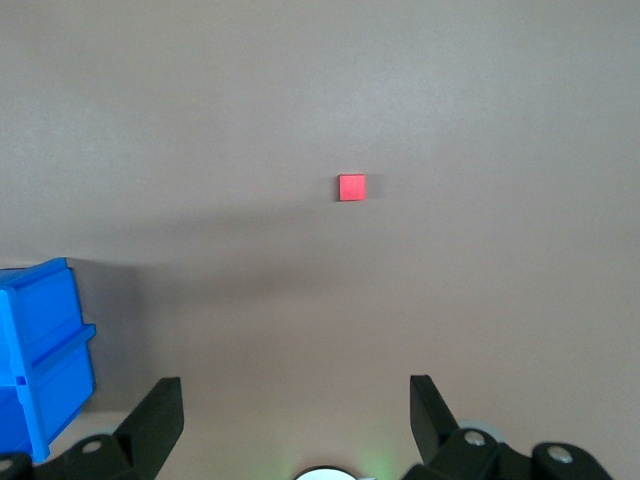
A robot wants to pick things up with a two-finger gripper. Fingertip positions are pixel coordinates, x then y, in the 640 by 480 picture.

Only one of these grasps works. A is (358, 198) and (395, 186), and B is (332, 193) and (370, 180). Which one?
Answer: B

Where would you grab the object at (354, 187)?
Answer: [[333, 186], [369, 186]]

